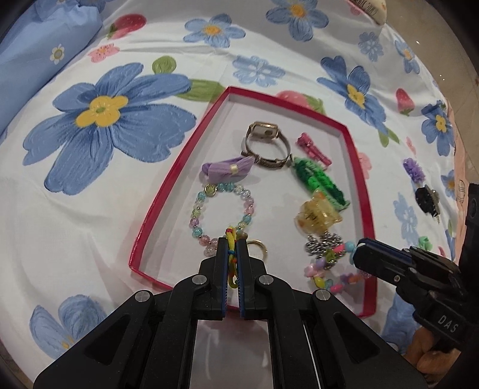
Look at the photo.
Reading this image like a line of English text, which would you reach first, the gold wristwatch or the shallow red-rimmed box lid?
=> The gold wristwatch
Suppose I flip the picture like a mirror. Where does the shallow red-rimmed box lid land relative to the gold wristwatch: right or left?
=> Left
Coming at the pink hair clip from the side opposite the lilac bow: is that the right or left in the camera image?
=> Right
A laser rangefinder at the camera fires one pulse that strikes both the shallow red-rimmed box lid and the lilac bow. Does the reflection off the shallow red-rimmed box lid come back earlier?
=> No
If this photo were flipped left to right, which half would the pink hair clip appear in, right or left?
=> Left
